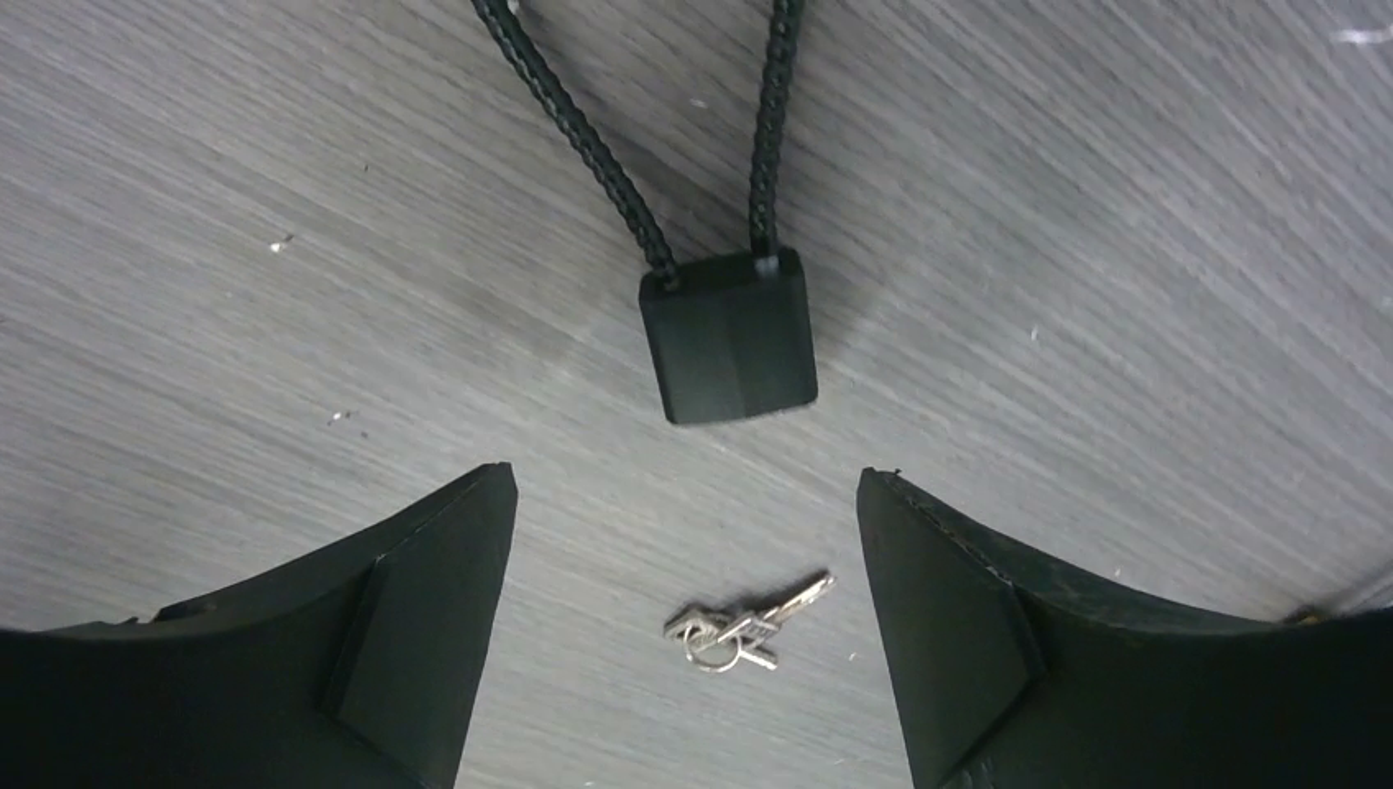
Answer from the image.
Input: the black lock near [728, 324], width
1. 0.017 m
2. 0.115 m
3. 0.032 m
4. 0.061 m
Output: 3
